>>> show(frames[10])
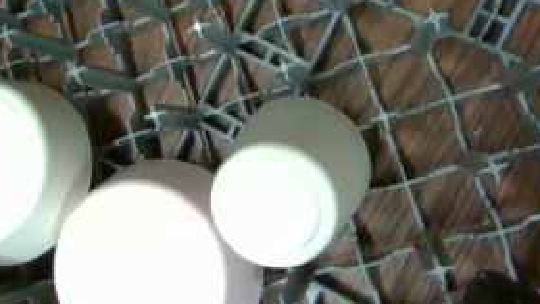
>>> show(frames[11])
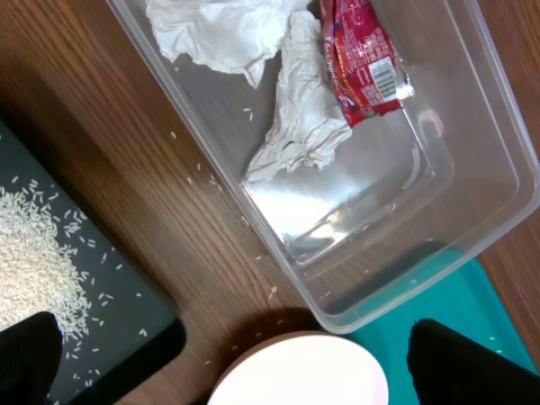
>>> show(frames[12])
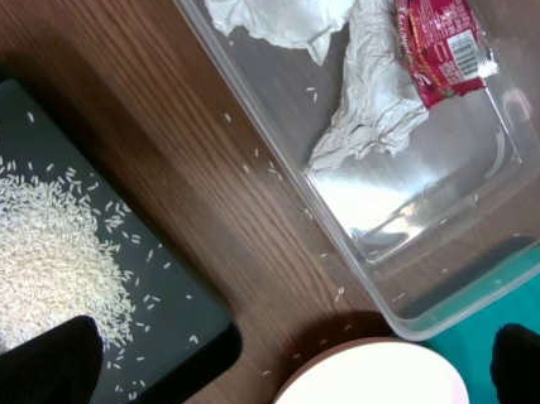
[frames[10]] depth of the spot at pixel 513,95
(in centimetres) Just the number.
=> 38.0
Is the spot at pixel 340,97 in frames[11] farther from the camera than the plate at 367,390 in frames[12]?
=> No
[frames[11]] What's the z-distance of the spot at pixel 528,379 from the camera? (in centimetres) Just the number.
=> 6.8
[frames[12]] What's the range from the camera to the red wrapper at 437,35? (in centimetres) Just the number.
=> 27.0
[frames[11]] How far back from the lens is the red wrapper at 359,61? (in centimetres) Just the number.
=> 28.8
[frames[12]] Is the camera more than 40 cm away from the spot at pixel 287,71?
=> No
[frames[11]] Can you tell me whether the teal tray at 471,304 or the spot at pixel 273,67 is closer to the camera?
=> spot at pixel 273,67
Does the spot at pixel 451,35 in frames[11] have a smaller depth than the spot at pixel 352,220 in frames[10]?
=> Yes
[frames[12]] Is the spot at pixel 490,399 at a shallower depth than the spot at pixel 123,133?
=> No
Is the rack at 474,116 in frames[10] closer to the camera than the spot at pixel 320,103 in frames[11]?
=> No
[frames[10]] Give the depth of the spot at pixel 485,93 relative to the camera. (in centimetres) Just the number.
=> 38.4
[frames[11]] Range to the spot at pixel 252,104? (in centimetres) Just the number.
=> 30.8
